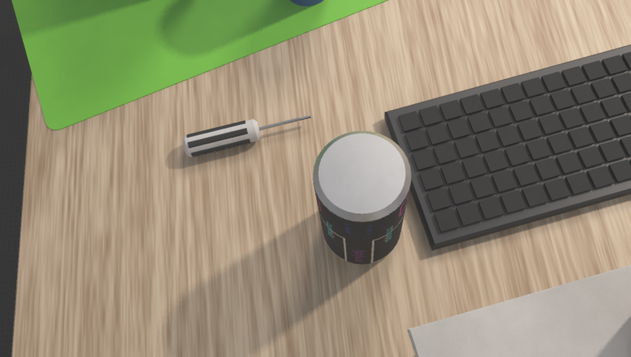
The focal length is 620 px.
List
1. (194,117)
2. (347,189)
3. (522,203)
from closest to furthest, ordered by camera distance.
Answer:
(347,189), (522,203), (194,117)

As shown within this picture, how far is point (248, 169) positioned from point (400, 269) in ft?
0.526

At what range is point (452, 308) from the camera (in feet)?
1.614

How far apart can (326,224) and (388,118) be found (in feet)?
0.459

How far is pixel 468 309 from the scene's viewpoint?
1.611 feet

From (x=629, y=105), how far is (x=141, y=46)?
454mm

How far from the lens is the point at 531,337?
38.1 centimetres

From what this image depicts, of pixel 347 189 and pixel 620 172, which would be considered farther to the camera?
pixel 620 172

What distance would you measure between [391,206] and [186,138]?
22.3 cm

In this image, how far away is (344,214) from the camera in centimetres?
40.2

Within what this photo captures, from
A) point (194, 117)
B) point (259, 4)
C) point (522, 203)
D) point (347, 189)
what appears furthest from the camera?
point (259, 4)

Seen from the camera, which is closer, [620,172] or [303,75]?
[620,172]

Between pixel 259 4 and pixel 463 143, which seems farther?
pixel 259 4

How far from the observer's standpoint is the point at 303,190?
53.9cm

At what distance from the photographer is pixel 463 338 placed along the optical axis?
0.384m

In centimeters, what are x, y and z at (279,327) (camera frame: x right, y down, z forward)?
(-2.9, 12.0, 49.6)

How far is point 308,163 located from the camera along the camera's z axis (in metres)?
0.548

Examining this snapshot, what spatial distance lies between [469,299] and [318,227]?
0.137 metres

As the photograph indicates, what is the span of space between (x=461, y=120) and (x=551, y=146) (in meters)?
0.078

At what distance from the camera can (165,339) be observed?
498mm

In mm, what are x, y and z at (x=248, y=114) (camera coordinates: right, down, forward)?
(-62, -59, 571)

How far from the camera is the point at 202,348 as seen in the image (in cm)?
49.4

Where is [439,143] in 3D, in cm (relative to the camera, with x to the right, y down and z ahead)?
(10.7, -3.0, 53.0)
